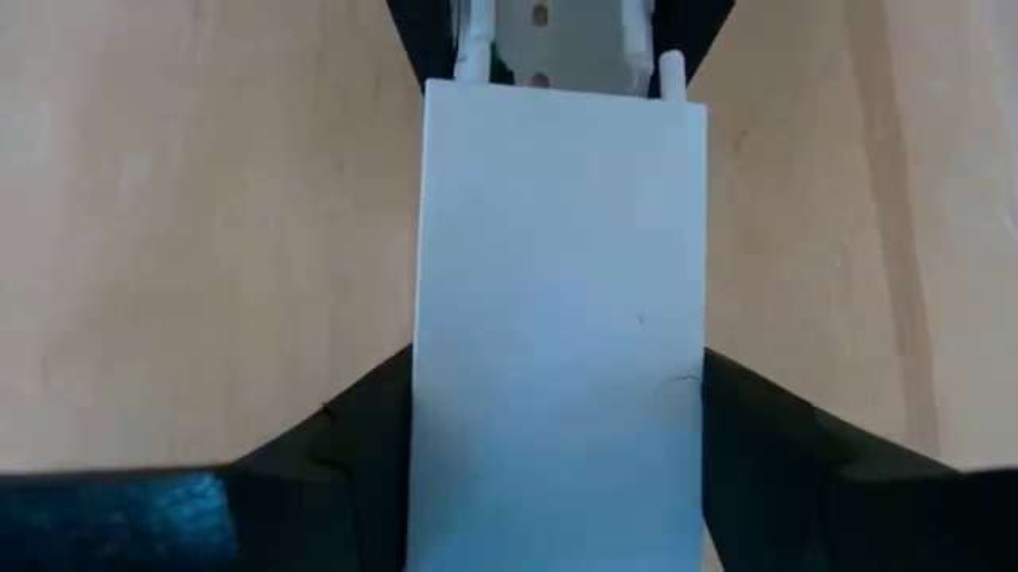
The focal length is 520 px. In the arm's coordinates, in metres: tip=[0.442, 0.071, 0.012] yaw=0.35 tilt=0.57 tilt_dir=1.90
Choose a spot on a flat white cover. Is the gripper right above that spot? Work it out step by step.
Flat white cover: at (560, 286)
Spot straight below the gripper: (556, 376)
Offset right in the picture ≈ -0.002 m
Offset up in the picture ≈ 0.014 m
Picture right, in the arm's axes = (cos(yaw), sin(yaw)) = (cos(0.35), sin(0.35)) = (0.939, 0.343)
Picture up, in the arm's axes = (-sin(yaw), cos(yaw)) = (-0.343, 0.939)
Move = offset right × picture right + offset up × picture up = -0.002 × (0.939, 0.343) + 0.014 × (-0.343, 0.939) = (-0.007, 0.012) m
Goal = tip + move = (0.442, 0.071) + (-0.007, 0.012) = (0.435, 0.083) m
Length of the move = √((-0.007)² + 0.012²) = 0.014 m
Lined up (within 0.02 m)? 0.014 < 0.02, so yes
